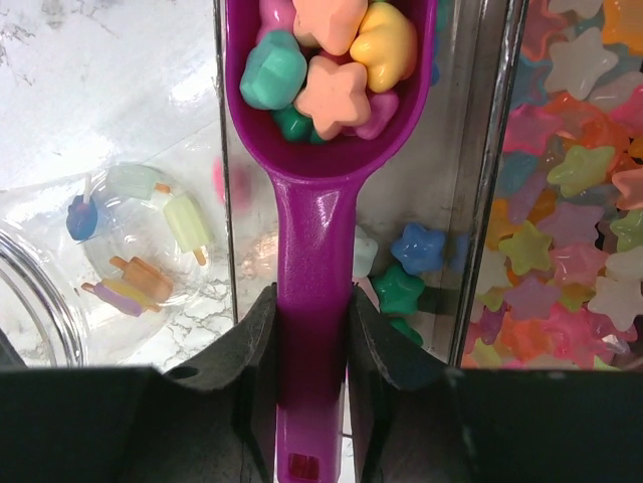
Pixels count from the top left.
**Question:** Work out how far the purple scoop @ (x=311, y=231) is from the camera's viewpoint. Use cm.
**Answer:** 11.2

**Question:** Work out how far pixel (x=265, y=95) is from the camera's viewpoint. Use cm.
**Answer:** 11.0

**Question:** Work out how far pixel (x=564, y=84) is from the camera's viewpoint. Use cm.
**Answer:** 13.4

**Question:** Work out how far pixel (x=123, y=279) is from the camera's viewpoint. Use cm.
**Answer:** 21.1

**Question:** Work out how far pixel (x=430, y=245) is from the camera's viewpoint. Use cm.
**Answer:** 16.8

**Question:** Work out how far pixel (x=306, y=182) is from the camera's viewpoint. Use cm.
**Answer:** 10.8

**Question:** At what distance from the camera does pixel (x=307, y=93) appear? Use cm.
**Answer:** 11.4

